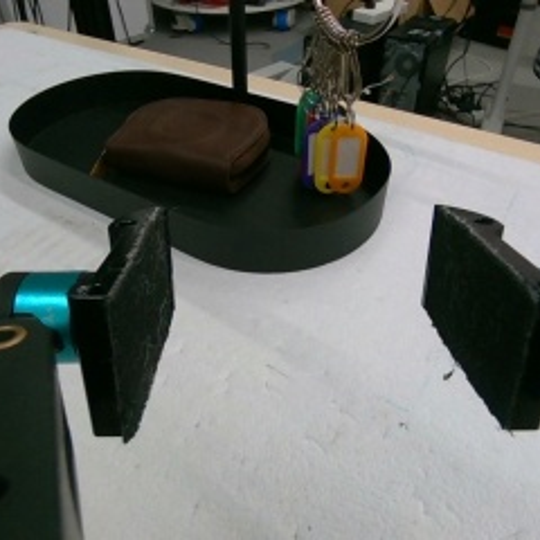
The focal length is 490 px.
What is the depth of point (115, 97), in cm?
43.8
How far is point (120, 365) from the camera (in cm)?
8.0
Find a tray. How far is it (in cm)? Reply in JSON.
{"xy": [280, 237], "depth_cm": 25.7}
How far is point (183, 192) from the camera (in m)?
0.34
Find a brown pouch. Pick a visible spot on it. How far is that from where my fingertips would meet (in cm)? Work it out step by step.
Where the fingertips would meet: pixel (299, 298), depth: about 11.2 cm
Brown pouch: pixel (190, 140), depth: about 33.6 cm
Forward = object depth - fingertip depth = 33.6 - 11.2 = 22.4 cm
Right of the fingertips: about -5.7 cm
Down from the fingertips: about -9.5 cm
Straight-line distance = sqrt(forward^2 + right^2 + down^2) = sqrt(22.4^2 + (-5.7)^2 + (-9.5)^2) = 25.0 cm
